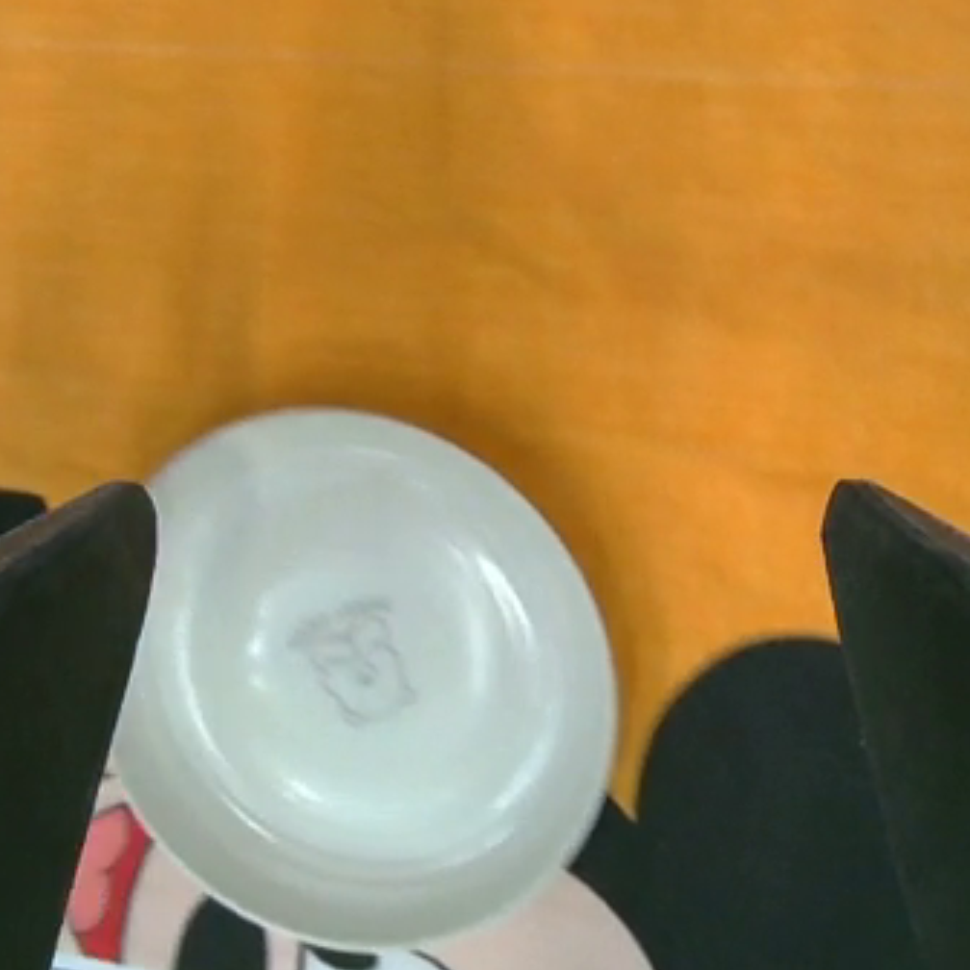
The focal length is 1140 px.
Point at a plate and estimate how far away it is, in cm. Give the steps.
Pixel: (370, 726)
Endpoints: (337, 948), (408, 425)
Apparent size = √((408 − 337)² + (948 − 425)²) = 528 px
Real size ≈ 19.7 cm
Distance = focal length × real size / apparent size = 1140 × 19.7 / 528 = 42.5 cm
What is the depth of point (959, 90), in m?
0.36
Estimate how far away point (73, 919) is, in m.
0.46
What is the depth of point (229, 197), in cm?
42.0
